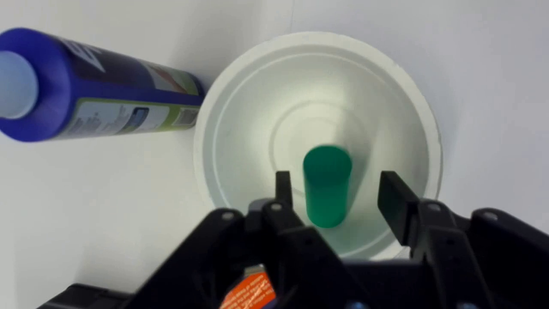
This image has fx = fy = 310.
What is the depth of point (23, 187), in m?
0.327
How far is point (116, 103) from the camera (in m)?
0.155
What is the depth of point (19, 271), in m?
0.342
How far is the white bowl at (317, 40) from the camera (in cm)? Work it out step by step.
Physical size ≈ 15.6 cm
Edge pixels: (206, 96), (441, 181)
Size in the image = √((441 - 206)² + (181 - 96)²) = 250 px
Depth = focal length · physical size / size in the image = 310 · 15.6 / 250 = 19.3 cm
